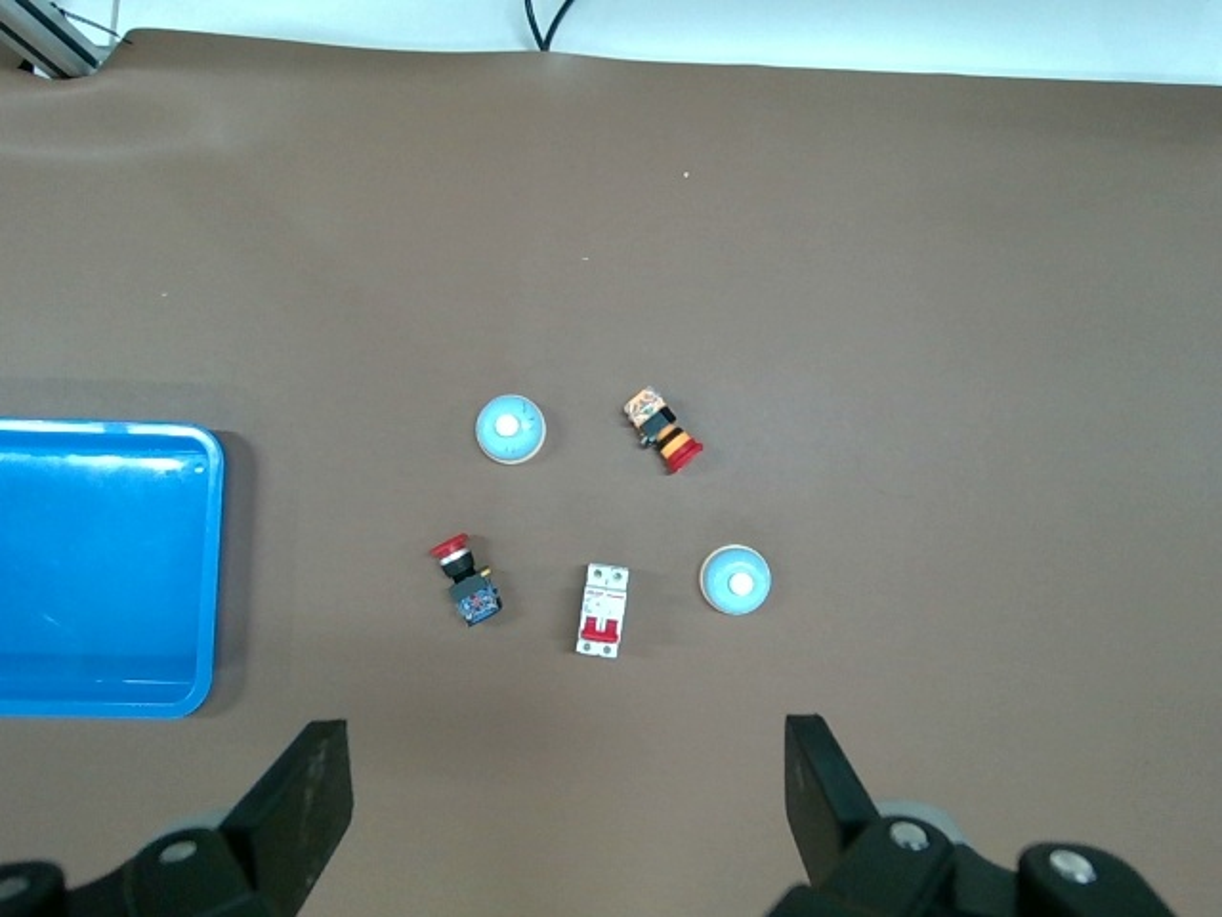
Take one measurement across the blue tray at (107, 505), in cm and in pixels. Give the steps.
Actual span ≈ 26.0 cm
Edges: (106, 714), (112, 422)
Span in pixels = √((112 − 106)² + (714 − 422)²) = 292 px
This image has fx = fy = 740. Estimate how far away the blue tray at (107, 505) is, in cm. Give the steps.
Distance = focal length × actual span ÷ span in pixels = 740 × 26.0 ÷ 292 = 65.9 cm
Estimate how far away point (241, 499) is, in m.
0.691
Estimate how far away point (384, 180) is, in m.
0.711
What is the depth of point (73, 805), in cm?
67.1
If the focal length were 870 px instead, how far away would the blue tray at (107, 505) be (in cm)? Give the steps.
Distance = focal length × actual span ÷ span in pixels = 870 × 26.0 ÷ 292 = 77.5 cm
